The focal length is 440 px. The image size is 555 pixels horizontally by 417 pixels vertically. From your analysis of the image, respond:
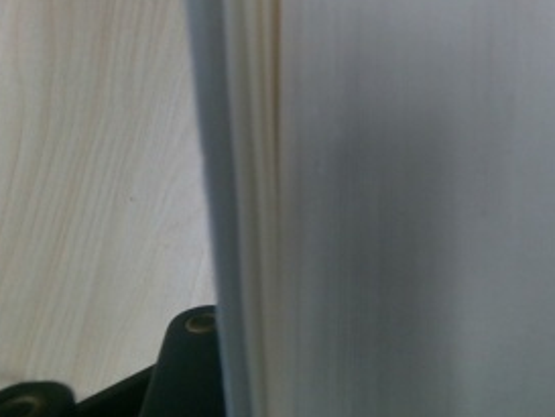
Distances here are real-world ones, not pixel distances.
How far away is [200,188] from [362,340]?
0.23 meters

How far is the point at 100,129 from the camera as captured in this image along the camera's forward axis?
0.29 m

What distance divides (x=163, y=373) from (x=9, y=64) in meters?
0.29

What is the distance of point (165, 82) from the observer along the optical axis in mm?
287

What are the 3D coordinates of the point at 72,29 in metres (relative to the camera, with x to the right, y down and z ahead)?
(-0.126, -0.111, 0.294)

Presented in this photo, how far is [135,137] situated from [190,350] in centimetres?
23.1

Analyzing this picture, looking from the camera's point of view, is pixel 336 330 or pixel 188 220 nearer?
pixel 336 330

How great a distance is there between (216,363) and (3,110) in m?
0.28

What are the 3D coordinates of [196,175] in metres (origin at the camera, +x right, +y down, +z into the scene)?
(-0.049, -0.020, 0.280)

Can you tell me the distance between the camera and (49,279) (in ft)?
0.92

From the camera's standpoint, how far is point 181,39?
0.948ft

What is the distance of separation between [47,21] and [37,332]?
0.626 ft

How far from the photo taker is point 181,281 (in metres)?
0.28

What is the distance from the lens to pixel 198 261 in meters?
0.28

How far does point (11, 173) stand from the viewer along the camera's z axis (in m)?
0.29

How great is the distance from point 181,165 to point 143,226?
4.4 centimetres

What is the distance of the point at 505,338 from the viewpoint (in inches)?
2.18

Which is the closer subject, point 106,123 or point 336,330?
point 336,330

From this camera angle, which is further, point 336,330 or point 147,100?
point 147,100

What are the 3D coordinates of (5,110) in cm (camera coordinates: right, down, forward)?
(-16.4, -5.9, 29.2)

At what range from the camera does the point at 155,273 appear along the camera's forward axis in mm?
277
